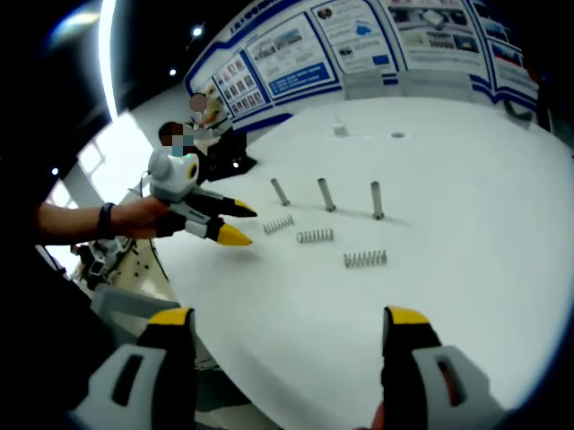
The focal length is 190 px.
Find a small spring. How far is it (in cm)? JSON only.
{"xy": [324, 235], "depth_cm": 26.5}
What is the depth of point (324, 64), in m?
1.607
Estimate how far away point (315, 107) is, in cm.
101.0
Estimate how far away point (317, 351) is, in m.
0.155
